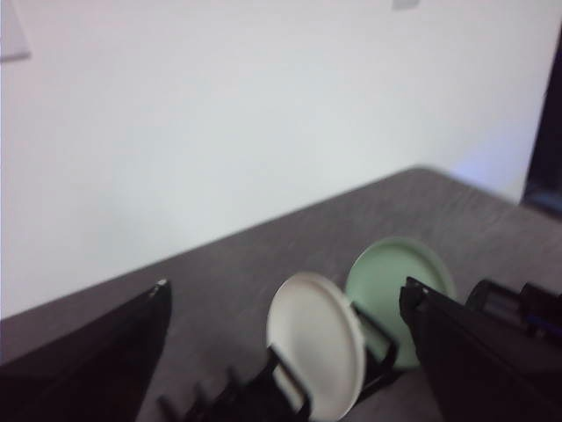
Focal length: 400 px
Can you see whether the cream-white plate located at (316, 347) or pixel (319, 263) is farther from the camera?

Pixel (319, 263).

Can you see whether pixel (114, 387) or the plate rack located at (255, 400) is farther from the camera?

The plate rack located at (255, 400).

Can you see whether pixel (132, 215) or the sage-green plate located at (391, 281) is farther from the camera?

Pixel (132, 215).

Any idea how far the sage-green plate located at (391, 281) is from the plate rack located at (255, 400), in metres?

0.280 metres.

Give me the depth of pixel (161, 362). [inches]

26.9 inches.

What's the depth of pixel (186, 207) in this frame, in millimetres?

899 millimetres.

